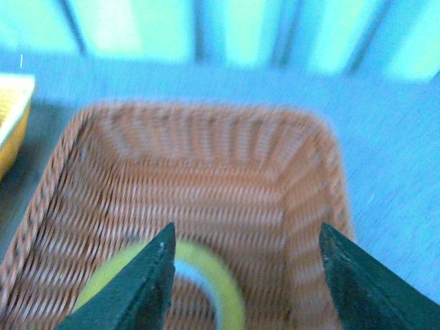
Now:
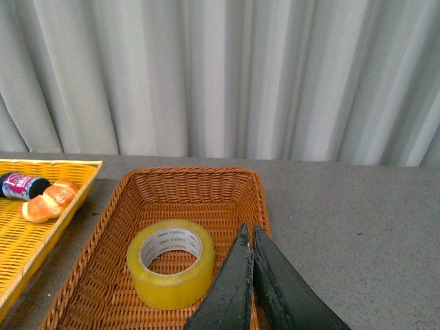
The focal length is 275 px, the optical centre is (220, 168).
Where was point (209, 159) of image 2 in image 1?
[230, 68]
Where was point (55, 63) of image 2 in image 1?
out of view
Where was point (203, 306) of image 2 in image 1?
on the gripper
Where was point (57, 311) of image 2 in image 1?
out of view
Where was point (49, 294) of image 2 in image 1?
out of view
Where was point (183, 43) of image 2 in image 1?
out of view
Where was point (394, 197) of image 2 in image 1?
out of view
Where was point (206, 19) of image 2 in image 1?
out of view
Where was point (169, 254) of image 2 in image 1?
hidden
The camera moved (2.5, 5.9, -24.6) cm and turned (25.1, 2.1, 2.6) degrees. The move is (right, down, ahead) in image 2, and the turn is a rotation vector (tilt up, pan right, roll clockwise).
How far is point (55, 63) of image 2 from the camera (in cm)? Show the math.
Match in image 1: out of view, so can't triangulate
Estimated depth ~ 54.8 cm
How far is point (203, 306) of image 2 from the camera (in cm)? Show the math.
Match in image 1: it moves with the camera, so can't triangulate
Estimated depth ~ 6.2 cm
